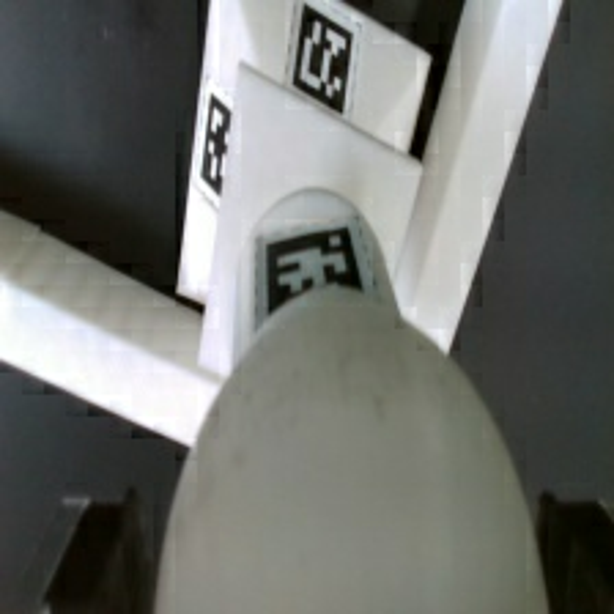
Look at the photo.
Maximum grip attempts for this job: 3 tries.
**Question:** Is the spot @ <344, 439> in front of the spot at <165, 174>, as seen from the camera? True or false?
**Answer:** true

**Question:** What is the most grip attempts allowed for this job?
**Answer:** 3 tries

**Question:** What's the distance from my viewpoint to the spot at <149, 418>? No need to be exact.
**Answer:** approx. 17 cm

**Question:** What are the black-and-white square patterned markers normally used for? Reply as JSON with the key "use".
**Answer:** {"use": "helping a camera identify objects and track their position"}

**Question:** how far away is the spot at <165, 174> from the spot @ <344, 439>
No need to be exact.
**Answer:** approx. 15 cm

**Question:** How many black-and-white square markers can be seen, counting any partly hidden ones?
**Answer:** Three

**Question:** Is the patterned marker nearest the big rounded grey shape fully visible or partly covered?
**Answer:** It is partly covered by the rounded grey shape in front of it.

